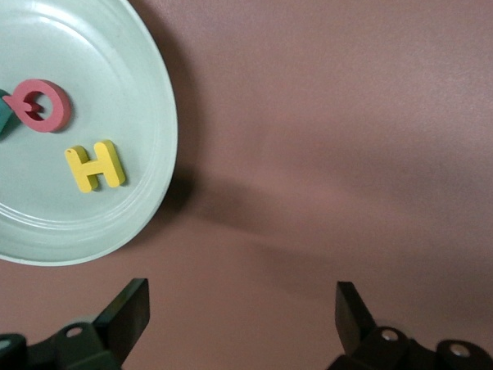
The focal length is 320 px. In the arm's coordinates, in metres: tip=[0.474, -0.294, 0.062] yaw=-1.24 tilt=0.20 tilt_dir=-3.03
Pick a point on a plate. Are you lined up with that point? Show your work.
Plate: pixel (72, 33)
Going straight down, the gripper lands at: (252, 236)
Offset right in the picture ≈ -0.105 m
Offset up in the picture ≈ 0.139 m
Picture right, in the arm's axes = (cos(yaw), sin(yaw)) = (cos(-1.24), sin(-1.24)) = (0.325, -0.946)
Picture up, in the arm's axes = (-sin(yaw), cos(yaw)) = (0.946, 0.325)
Move = offset right × picture right + offset up × picture up = -0.105 × (0.325, -0.946) + 0.139 × (0.946, 0.325) = (0.097, 0.145) m
Target = tip + move = (0.474, -0.294) + (0.097, 0.145) = (0.571, -0.149) m
Length of the move = √(0.097² + 0.145²) = 0.174 m
Lined up (within 0.02 m)? 0.174 ≥ 0.02, so no
